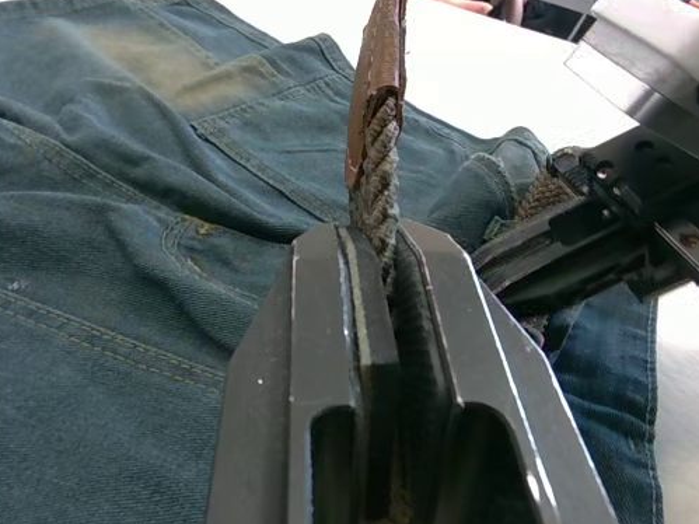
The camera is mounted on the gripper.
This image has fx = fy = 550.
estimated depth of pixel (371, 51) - 9.4 centimetres
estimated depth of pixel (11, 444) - 17.1 centimetres
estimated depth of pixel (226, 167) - 30.8 centimetres
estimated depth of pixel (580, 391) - 23.7 centimetres
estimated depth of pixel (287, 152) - 34.2 centimetres
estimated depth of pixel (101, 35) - 41.5 centimetres
